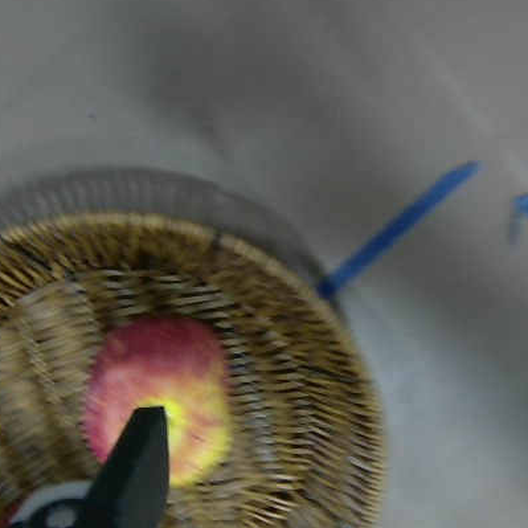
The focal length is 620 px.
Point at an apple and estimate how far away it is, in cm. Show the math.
Pixel: (156, 361)
Edge pixels: (86, 401), (228, 401)
Apparent size = 228 - 86 = 142 px
Real size ≈ 6.4 cm
Distance = focal length * real size / apparent size = 620 * 6.4 / 142 = 27.9 cm
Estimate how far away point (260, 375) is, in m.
0.336
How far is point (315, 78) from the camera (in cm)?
30.3
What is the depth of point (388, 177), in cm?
32.4
